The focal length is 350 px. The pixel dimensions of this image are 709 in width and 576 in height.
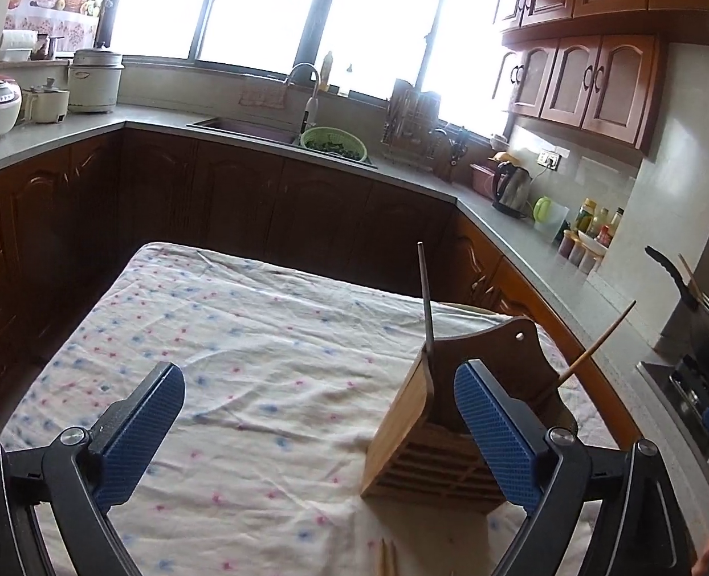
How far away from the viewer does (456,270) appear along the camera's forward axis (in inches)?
50.53

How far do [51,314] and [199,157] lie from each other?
84.2cm

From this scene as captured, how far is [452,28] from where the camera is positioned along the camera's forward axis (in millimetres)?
1631

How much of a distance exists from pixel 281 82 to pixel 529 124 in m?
1.436

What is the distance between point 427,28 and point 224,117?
4.268 ft

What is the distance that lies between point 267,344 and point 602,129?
1230 mm

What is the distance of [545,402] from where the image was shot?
10.82 inches

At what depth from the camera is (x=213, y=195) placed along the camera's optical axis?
130.2 centimetres

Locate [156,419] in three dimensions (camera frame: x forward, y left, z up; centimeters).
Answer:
(8.5, 5.6, -3.9)

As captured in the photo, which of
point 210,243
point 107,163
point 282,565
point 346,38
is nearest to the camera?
point 282,565

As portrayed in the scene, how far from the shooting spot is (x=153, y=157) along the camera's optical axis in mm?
1183

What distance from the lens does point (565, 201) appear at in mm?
1411

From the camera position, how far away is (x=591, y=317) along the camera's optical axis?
707 millimetres

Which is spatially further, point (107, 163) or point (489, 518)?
point (107, 163)

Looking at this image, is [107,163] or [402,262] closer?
[107,163]

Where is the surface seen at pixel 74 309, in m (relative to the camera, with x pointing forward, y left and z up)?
(1.088, 1.113, -0.109)

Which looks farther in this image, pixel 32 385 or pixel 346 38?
pixel 346 38

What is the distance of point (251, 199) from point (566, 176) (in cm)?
146.4

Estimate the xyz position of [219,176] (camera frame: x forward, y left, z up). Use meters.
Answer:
(1.264, 0.528, 0.436)

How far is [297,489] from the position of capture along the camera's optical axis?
267 millimetres

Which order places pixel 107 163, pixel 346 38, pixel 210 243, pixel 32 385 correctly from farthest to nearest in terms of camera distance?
pixel 346 38 → pixel 210 243 → pixel 107 163 → pixel 32 385

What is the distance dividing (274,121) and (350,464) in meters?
1.739

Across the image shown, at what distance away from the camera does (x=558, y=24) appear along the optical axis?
37.30 inches
